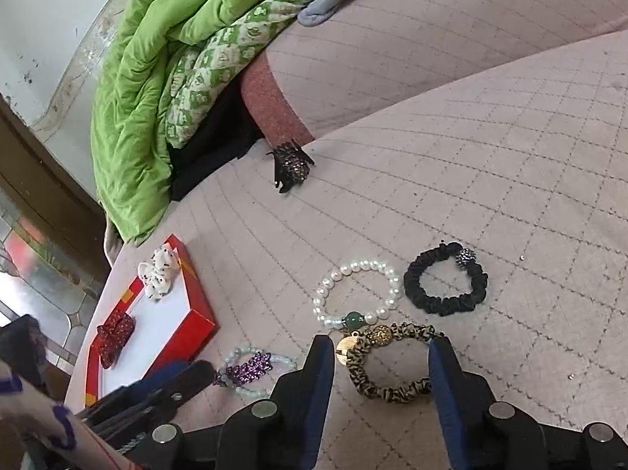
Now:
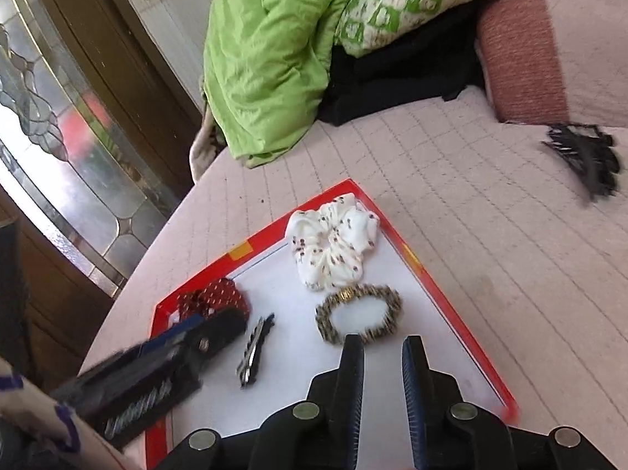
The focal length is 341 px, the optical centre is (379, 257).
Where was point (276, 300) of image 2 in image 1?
[144, 314]
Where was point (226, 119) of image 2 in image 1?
[116, 216]
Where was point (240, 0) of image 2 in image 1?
[103, 128]
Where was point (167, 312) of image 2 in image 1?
[97, 348]
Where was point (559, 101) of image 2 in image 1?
[300, 127]
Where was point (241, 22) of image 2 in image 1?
[107, 145]
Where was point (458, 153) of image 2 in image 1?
[235, 194]
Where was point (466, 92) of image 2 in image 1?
[254, 145]
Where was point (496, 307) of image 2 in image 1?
[225, 275]
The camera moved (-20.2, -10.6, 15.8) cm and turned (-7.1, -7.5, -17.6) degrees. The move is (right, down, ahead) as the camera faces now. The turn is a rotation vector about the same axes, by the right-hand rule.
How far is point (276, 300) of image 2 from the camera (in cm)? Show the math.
Match in image 1: (144, 314)
Lens distortion: too large to triangulate
Depth by eye ≈ 29.0 cm
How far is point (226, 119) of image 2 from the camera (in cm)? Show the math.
Match in image 1: (116, 216)
Lens distortion: too large to triangulate
Depth by eye ≈ 48.7 cm
